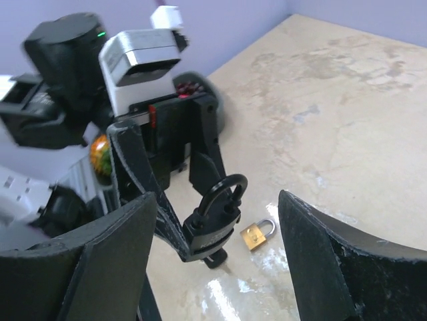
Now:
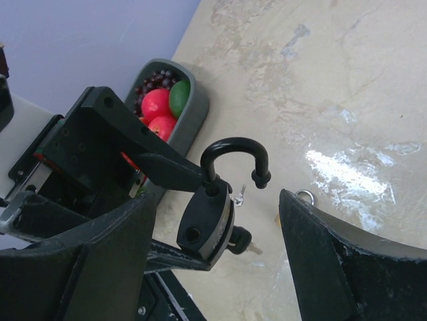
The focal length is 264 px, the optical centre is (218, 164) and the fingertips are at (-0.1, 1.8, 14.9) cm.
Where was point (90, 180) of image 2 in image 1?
[162, 143]
